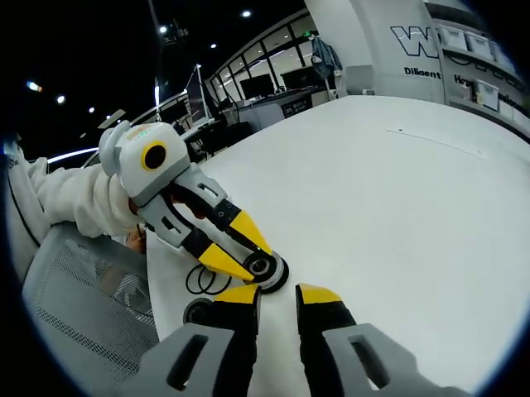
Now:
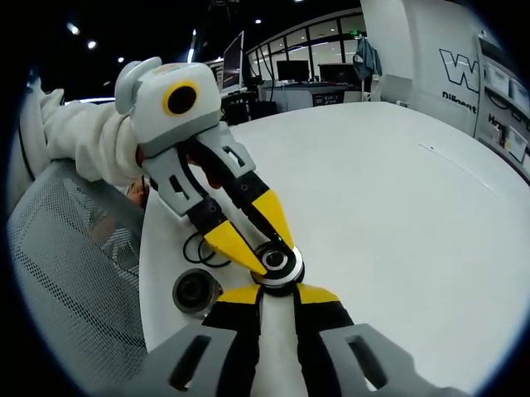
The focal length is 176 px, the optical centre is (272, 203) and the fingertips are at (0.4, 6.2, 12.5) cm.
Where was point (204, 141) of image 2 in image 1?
[181, 183]
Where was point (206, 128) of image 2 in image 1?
[181, 172]
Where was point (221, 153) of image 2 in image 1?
[197, 190]
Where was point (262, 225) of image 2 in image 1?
[242, 241]
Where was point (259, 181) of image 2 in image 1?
[232, 206]
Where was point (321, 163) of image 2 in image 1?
[293, 177]
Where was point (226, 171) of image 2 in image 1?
[204, 204]
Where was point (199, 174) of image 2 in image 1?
[184, 210]
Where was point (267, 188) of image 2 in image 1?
[239, 210]
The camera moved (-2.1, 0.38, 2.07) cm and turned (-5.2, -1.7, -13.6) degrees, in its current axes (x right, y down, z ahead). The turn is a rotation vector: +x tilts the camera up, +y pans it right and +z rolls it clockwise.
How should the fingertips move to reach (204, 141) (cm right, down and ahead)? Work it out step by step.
Match in image 1: (181, 183)
Lens distortion: too large to triangulate
Depth by eye ≈ 13.3 cm
Right of the camera ≈ -5.8 cm
Down from the camera ≈ -5.1 cm
From the fingertips = (right, down, depth) - fingertips = (-5.8, -5.1, 13.3) - (0.4, 6.2, 12.5) = (-6.2, -11.3, 0.8) cm
Would the fingertips close on that exact spot? no
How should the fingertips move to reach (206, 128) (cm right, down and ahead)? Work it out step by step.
Match in image 1: (181, 172)
Lens distortion: too large to triangulate
Depth by eye ≈ 13.3 cm
Right of the camera ≈ -5.7 cm
Down from the camera ≈ -6.4 cm
From the fingertips = (right, down, depth) - fingertips = (-5.7, -6.4, 13.3) - (0.4, 6.2, 12.5) = (-6.1, -12.6, 0.8) cm
Would the fingertips close on that exact spot? no
